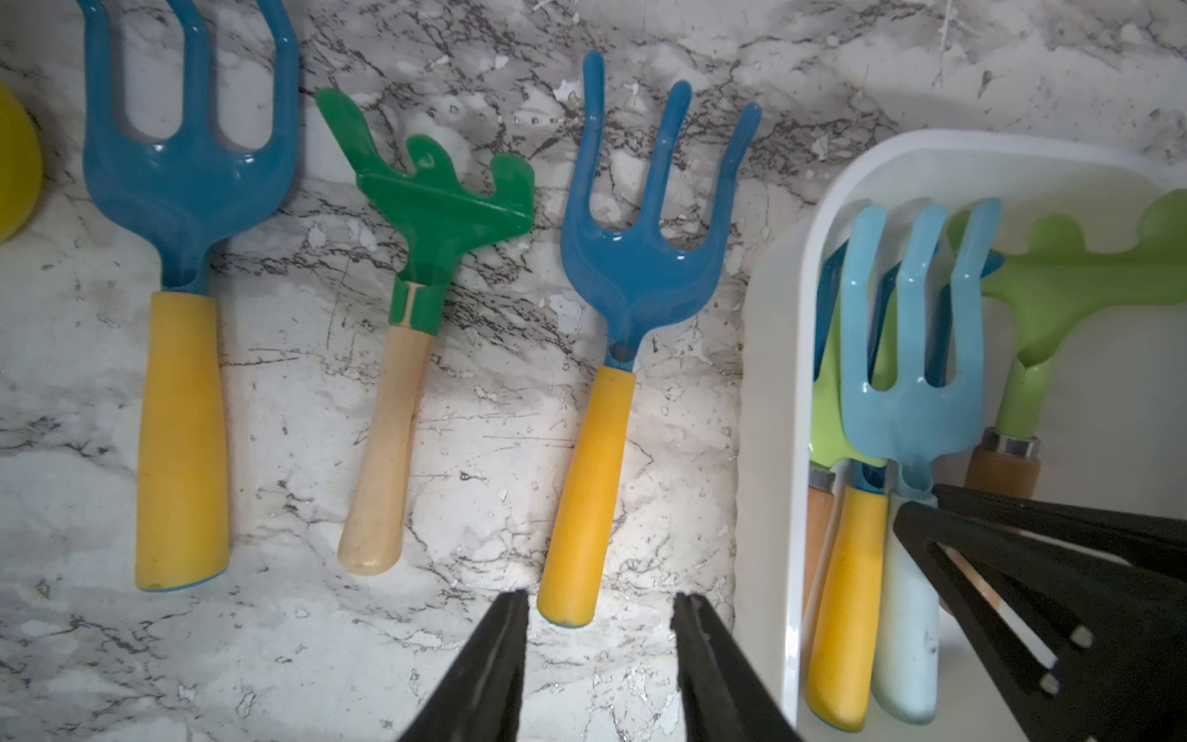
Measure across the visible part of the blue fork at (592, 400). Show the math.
True size: about 21.0 cm
Opposite edges: (539, 609), (673, 86)
Size in the image = sqrt((673 - 539)^2 + (609 - 86)^2) = 540 px
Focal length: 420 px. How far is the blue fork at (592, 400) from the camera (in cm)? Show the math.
Depth = focal length * true size / size in the image = 420 * 21.0 / 540 = 16.3 cm
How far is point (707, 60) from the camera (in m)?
0.19
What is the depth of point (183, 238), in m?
0.16
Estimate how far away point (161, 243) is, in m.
0.15
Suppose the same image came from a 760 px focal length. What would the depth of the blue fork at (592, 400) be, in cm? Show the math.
Depth = focal length * true size / size in the image = 760 * 21.0 / 540 = 29.6 cm
